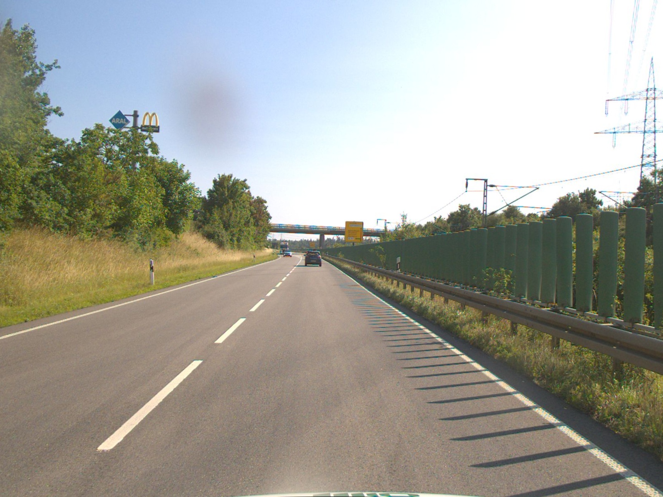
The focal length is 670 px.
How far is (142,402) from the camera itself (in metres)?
6.87

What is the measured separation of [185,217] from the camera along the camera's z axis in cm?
5708

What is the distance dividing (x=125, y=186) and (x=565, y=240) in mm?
31964

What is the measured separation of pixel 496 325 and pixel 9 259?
16.0 m

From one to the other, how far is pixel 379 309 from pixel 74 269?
13.7 metres

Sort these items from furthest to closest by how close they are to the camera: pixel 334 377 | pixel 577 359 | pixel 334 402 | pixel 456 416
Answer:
pixel 577 359
pixel 334 377
pixel 334 402
pixel 456 416

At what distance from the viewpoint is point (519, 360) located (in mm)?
9061

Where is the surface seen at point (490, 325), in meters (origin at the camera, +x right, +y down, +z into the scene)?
(3.17, 1.46, 13.33)

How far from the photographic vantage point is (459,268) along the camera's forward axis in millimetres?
15904

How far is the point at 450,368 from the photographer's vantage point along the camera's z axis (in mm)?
8859

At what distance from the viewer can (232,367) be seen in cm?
901

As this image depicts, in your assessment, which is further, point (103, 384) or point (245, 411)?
point (103, 384)

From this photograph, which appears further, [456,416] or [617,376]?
[617,376]

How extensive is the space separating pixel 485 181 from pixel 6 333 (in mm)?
41713

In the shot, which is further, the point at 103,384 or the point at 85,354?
the point at 85,354

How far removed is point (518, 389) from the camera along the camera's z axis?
7.56 metres

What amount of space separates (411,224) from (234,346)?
36159 millimetres

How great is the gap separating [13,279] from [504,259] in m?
15.0

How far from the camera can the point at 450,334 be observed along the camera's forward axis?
41.4ft

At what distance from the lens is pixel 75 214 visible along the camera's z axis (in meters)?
31.7

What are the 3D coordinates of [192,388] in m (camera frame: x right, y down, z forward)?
(-1.57, 1.50, 7.55)

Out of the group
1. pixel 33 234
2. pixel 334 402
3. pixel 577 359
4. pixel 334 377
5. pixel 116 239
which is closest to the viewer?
pixel 334 402

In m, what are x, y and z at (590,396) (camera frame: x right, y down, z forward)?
(2.60, 1.42, 6.73)
